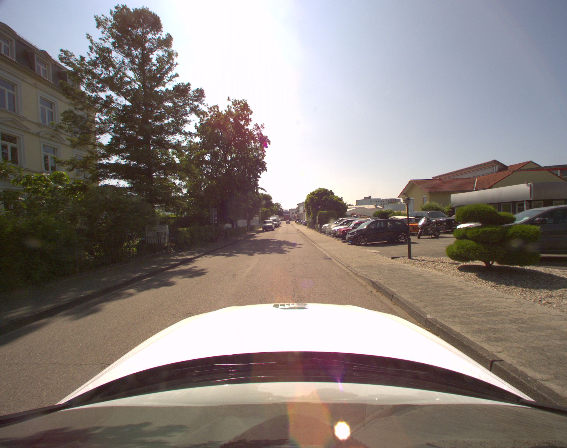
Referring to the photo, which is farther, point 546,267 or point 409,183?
point 409,183

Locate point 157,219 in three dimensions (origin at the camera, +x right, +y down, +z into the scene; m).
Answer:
(-6.37, -0.18, 10.39)

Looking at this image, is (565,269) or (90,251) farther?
(90,251)

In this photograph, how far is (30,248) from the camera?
5.45 m

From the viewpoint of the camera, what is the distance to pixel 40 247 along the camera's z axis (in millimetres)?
5632

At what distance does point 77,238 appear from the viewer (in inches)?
266

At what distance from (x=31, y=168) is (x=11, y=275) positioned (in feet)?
54.4

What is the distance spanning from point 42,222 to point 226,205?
1524 centimetres

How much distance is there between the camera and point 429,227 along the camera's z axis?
15239mm

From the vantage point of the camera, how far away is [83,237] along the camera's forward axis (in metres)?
7.34

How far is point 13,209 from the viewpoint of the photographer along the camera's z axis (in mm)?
6614

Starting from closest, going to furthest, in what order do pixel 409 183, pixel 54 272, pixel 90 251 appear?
pixel 54 272 < pixel 90 251 < pixel 409 183

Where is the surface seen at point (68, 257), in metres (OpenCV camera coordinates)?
(-6.79, 1.05, 6.59)

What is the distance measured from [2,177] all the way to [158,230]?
23.9 feet

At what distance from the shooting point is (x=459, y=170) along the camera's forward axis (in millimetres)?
34933

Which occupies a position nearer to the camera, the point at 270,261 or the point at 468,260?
the point at 468,260

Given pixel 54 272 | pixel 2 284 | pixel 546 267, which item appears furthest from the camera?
pixel 54 272

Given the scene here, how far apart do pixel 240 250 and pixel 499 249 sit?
10.9 meters

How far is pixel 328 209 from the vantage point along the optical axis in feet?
97.9

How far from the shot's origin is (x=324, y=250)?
38.6 feet

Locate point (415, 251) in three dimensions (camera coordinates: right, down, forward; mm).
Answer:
(5985, 1315, 9893)

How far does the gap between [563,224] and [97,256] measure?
629 inches

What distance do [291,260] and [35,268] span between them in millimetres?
7628
